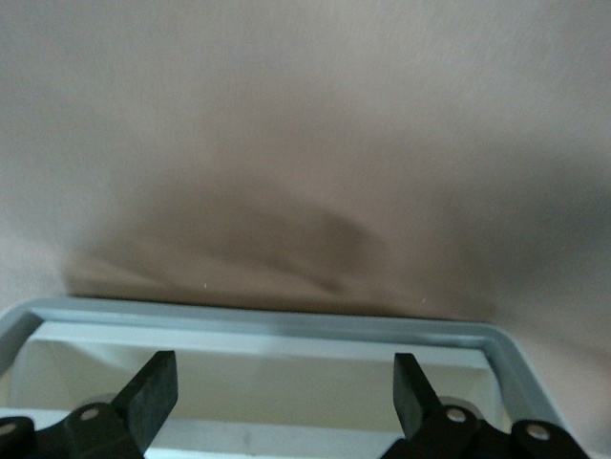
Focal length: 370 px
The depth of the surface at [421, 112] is 0.154 meters.
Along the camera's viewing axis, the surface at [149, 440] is 0.126 meters out.
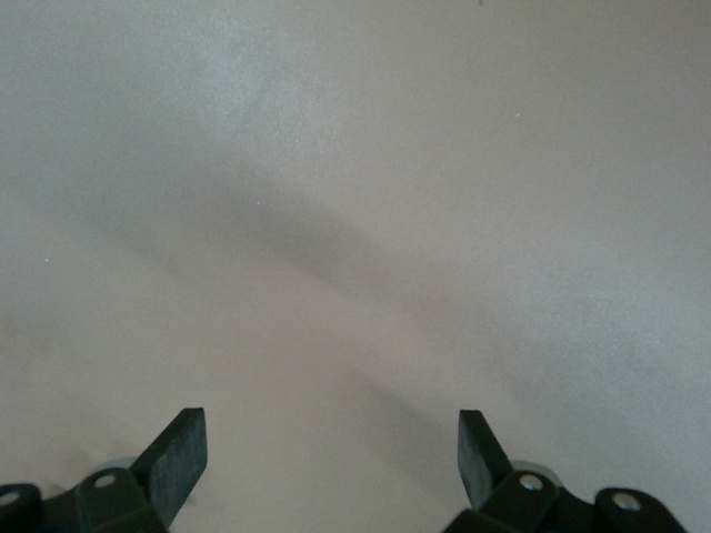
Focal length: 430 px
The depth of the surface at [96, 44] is 0.261 meters.
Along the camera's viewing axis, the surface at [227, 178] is 0.266 meters out.
